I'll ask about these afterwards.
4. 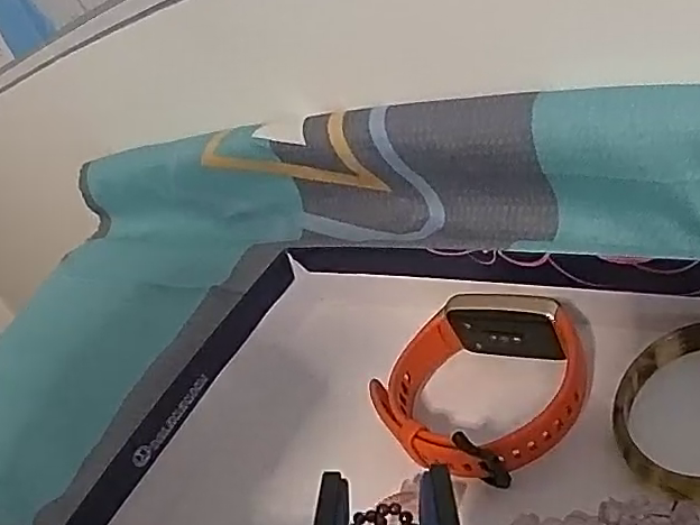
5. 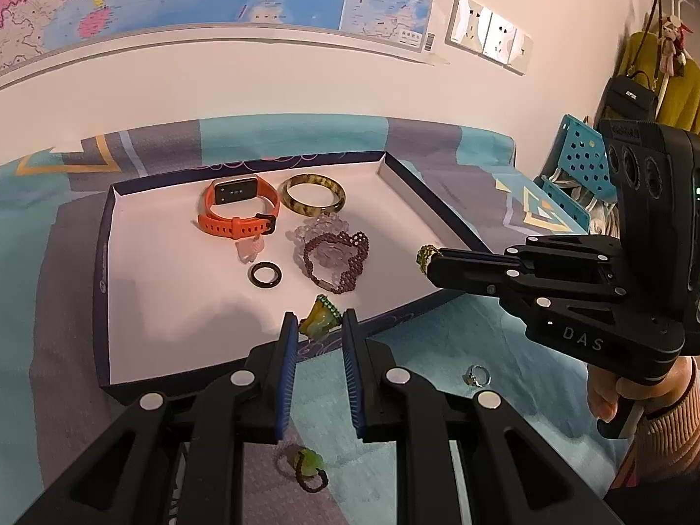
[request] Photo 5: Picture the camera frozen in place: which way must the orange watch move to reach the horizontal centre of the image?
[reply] right
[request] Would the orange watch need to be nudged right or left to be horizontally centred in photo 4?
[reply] left
